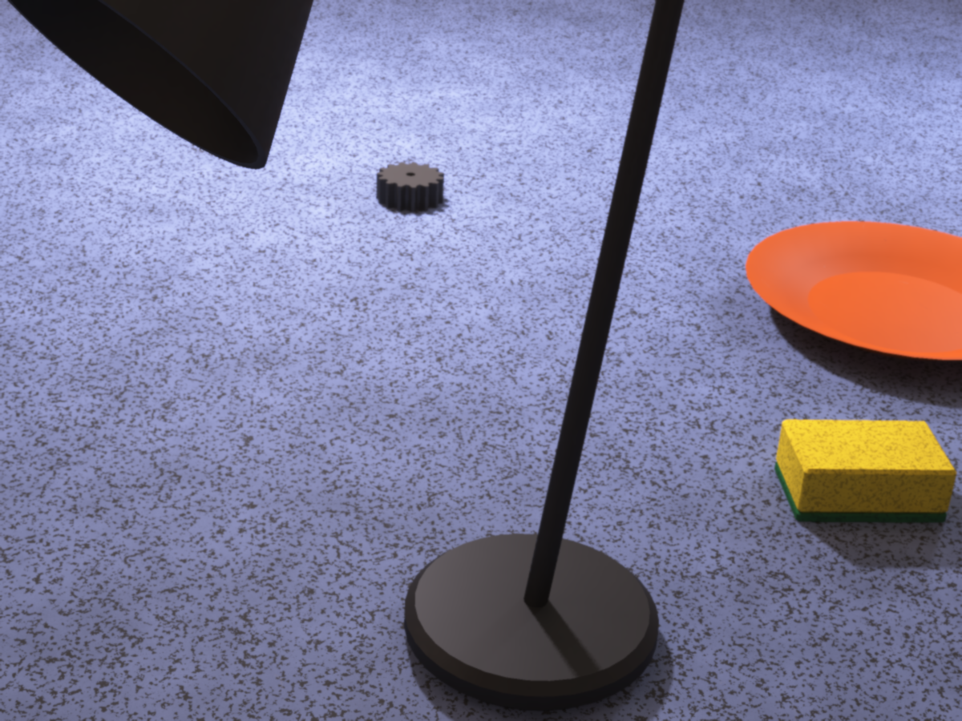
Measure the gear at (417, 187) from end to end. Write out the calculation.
Physical span: about 5.3 cm
Opposite edges: (376, 187), (443, 187)
Apparent span = 443 - 376 = 67 px
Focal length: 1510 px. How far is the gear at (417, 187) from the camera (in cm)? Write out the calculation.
Distance from the camera = focal length * physical span / apparent span = 1510 * 5.3 / 67 = 119.4 cm
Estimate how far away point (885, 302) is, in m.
1.078
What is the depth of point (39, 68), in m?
1.447
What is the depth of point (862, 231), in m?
1.146
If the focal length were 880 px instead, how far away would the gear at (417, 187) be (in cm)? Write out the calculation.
Distance from the camera = focal length * physical span / apparent span = 880 * 5.3 / 67 = 69.6 cm
